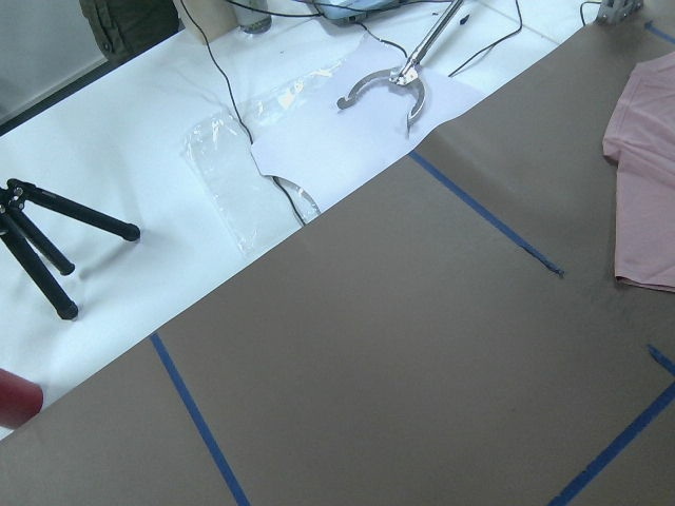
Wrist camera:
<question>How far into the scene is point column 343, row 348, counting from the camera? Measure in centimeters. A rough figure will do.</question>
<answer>roughly 54 centimeters</answer>
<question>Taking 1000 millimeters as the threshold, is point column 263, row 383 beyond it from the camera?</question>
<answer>no</answer>
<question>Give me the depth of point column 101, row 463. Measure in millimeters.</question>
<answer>roughly 513 millimeters</answer>
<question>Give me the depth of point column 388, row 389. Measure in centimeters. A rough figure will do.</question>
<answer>roughly 51 centimeters</answer>
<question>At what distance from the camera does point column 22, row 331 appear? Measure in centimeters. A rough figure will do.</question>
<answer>roughly 74 centimeters</answer>
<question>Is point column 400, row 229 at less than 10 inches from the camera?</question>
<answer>no</answer>
